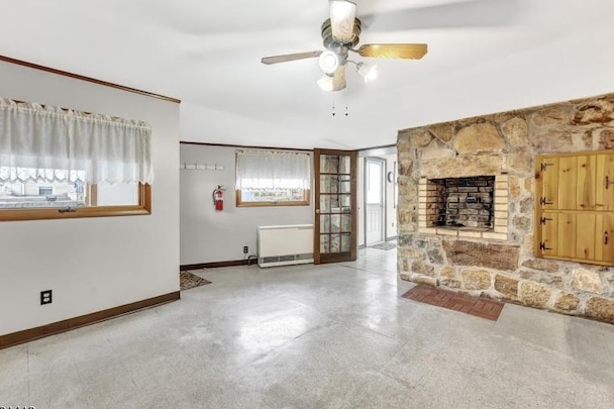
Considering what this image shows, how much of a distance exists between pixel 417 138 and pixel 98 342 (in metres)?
4.27

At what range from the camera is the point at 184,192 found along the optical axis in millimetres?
4884

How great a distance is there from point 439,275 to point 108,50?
4.27m

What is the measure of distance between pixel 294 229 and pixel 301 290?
1.64 meters

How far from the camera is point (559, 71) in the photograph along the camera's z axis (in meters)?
2.32

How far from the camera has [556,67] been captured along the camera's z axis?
2.26m

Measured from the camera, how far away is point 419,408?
1.71 metres

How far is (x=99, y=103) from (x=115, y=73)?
0.43 meters

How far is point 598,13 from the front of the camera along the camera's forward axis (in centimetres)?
164

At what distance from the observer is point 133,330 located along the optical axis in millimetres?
2625

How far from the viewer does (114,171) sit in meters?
2.86

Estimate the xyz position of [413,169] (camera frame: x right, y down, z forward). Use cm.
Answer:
(153, -51, 417)

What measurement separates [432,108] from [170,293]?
144 inches

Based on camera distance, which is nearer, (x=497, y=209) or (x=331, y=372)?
(x=331, y=372)

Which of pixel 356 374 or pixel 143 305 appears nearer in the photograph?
pixel 356 374

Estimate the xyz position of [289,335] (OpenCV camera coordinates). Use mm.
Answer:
(-159, 1170, 2575)

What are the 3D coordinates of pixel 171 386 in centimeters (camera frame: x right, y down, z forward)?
(-89, 119, 188)

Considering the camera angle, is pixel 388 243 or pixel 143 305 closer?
pixel 143 305

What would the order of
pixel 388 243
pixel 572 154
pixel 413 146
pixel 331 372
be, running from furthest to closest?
1. pixel 388 243
2. pixel 413 146
3. pixel 572 154
4. pixel 331 372

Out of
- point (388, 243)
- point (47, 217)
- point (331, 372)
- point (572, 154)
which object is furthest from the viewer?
point (388, 243)

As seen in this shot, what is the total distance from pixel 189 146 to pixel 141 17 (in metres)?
3.35

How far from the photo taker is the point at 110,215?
2856 millimetres

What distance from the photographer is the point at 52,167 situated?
248cm
